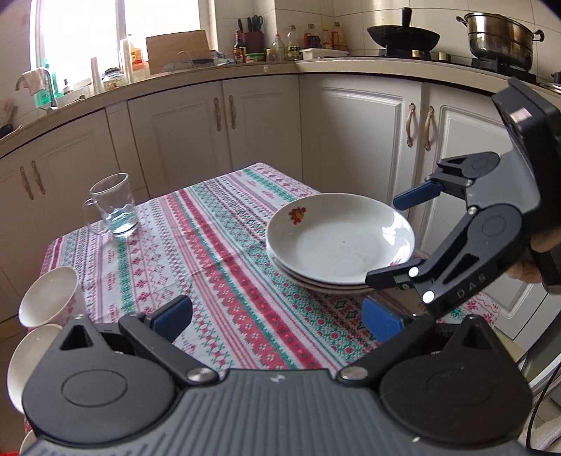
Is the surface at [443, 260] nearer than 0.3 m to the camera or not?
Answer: Yes
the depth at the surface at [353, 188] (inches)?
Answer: 41.5 in
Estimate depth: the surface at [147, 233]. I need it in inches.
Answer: 16.6 in
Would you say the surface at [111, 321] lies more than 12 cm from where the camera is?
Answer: Yes
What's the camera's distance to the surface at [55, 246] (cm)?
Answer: 41.0 cm
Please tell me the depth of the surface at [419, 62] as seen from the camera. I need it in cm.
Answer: 52.7 cm
